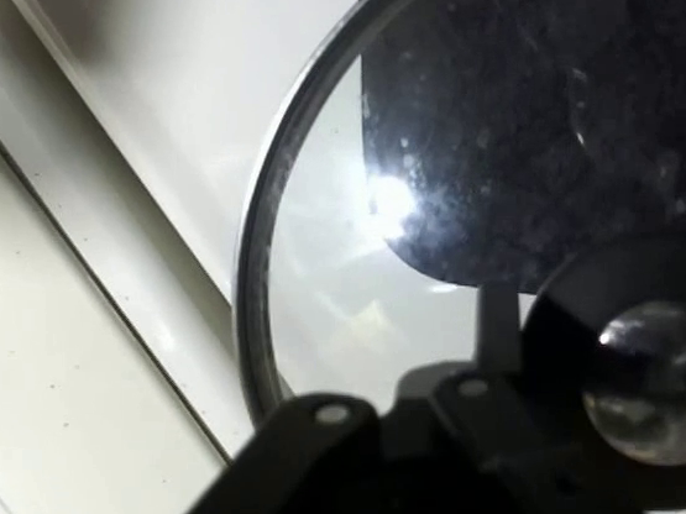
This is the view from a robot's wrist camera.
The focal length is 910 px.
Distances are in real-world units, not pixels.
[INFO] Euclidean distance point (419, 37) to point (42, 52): 9.5 inches
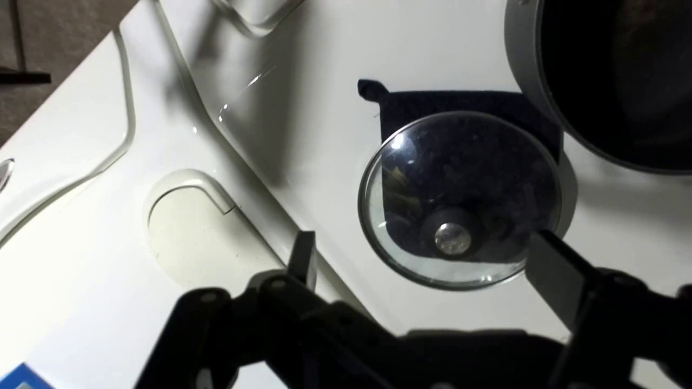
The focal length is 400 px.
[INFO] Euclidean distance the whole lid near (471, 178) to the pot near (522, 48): 5.3 inches
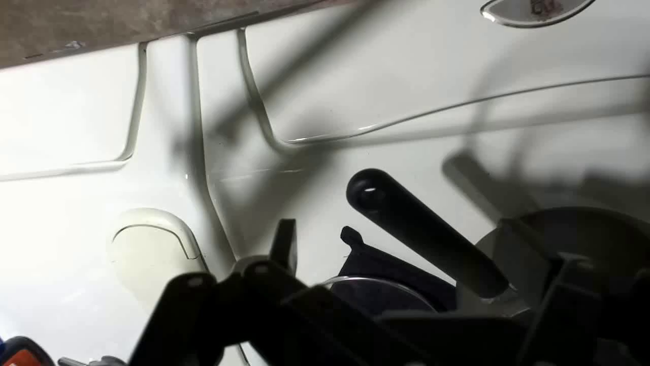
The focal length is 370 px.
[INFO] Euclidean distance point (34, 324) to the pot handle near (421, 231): 27.2 inches
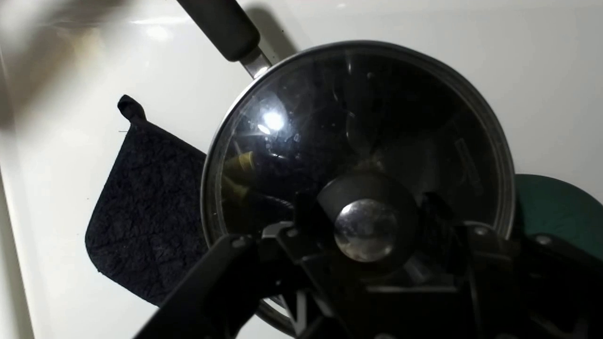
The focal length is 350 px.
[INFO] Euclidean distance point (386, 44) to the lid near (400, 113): 1.6 inches
